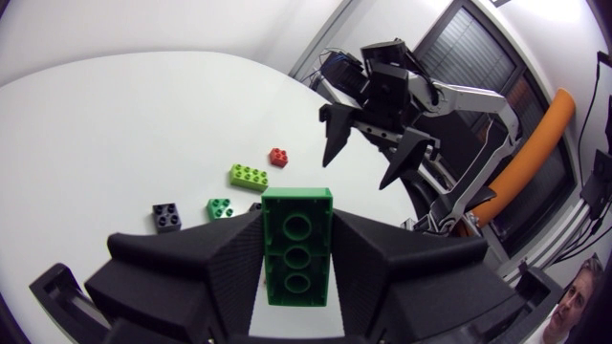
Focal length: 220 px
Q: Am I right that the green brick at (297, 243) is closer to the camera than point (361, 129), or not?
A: yes
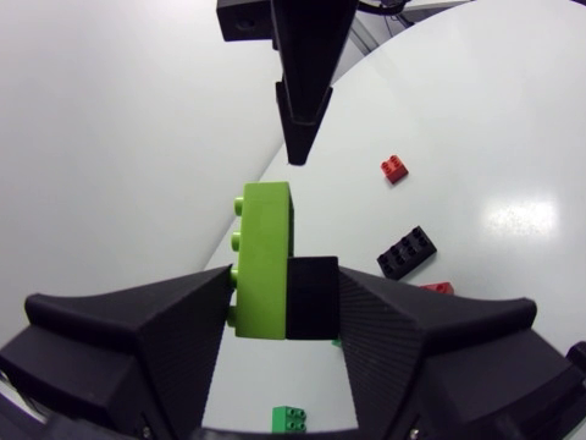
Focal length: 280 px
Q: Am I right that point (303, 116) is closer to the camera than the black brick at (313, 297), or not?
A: no
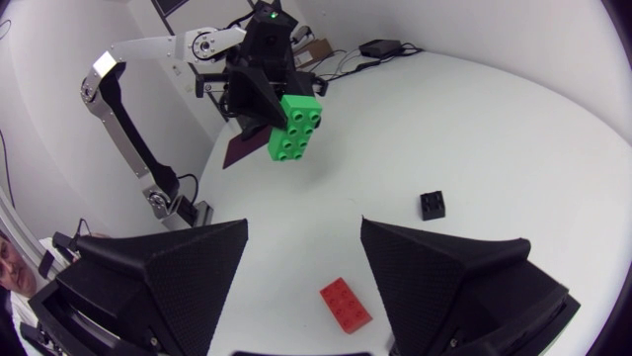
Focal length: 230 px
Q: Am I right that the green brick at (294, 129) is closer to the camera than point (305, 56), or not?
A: yes
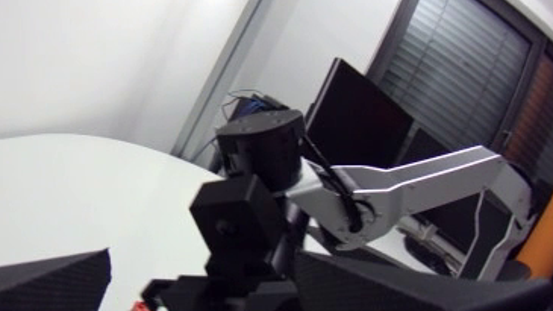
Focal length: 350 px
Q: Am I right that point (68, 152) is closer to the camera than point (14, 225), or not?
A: no
